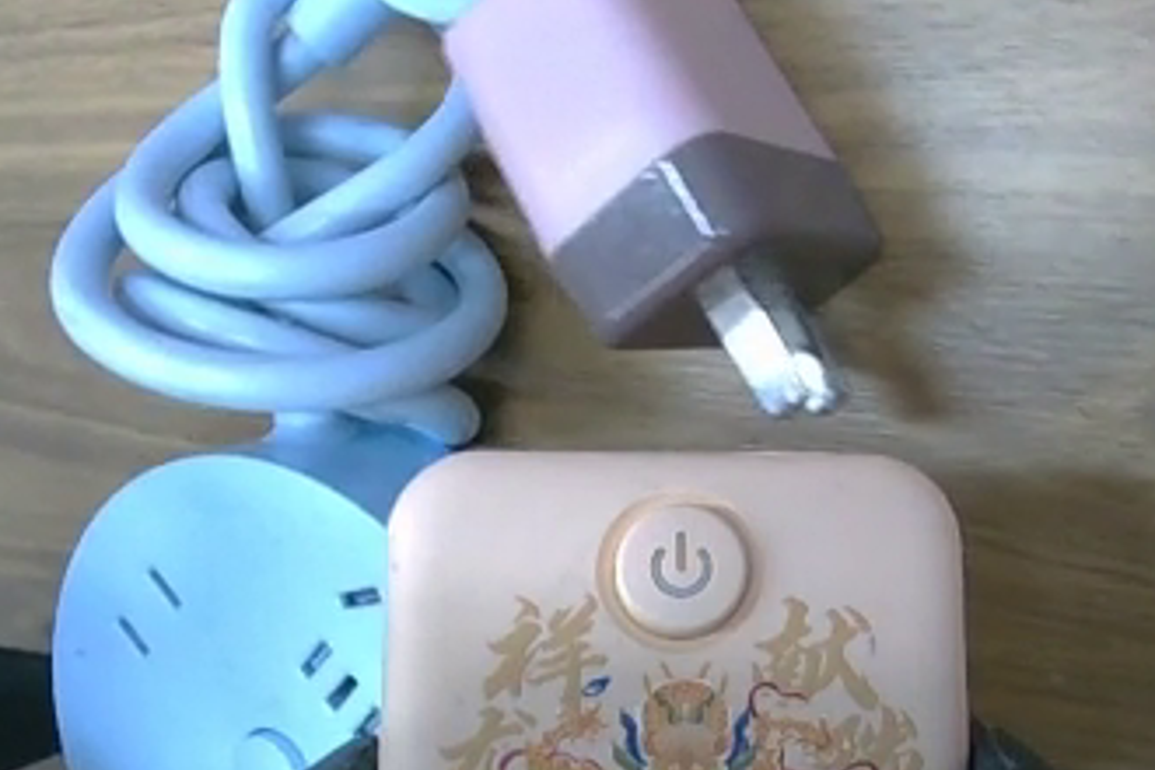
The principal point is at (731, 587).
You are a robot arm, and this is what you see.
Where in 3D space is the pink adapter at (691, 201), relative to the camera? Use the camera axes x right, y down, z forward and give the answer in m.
(-0.004, -0.042, 0.149)

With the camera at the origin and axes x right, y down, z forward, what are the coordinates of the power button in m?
(-0.005, -0.003, 0.126)

